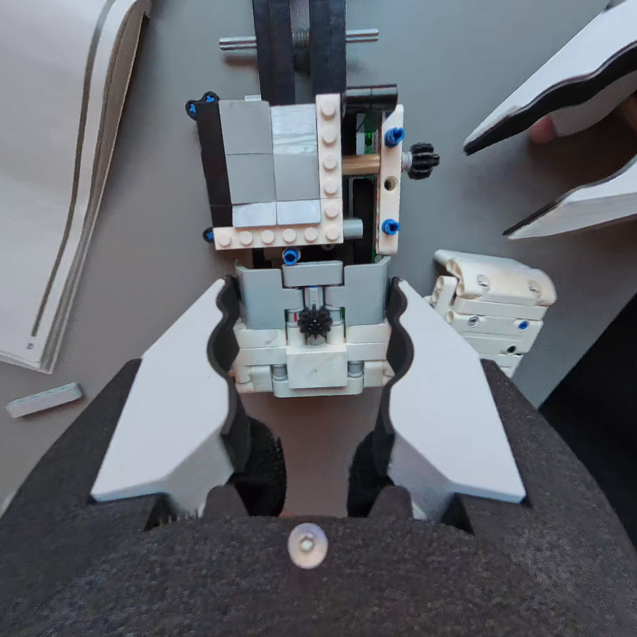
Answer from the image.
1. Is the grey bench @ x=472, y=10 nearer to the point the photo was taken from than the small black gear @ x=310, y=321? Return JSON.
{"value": false}
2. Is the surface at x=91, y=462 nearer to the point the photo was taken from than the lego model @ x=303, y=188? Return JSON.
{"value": true}
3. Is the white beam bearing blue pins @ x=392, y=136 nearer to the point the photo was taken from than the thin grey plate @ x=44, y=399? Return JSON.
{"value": true}
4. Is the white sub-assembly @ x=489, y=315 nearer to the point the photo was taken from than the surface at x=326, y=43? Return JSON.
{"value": false}
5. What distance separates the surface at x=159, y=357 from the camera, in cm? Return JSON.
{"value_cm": 9.1}
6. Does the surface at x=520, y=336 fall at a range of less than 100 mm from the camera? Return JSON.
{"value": false}
